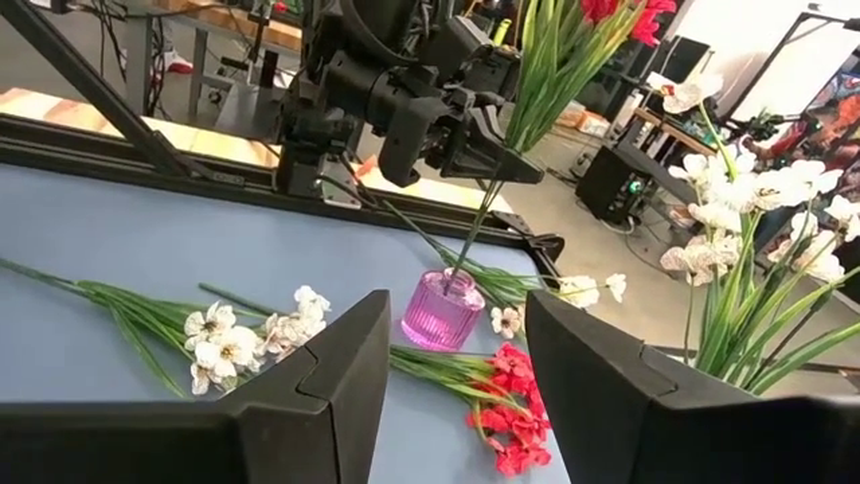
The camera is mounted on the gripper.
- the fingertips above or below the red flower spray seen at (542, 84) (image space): Below
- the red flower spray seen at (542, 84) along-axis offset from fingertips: 230 millimetres
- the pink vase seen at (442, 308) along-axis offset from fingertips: 274 millimetres
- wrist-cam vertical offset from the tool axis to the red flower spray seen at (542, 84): 49 millimetres up
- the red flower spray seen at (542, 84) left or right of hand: Right
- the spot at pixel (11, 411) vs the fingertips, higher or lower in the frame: Lower
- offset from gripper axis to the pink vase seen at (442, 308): 3 millimetres right, then 156 millimetres down
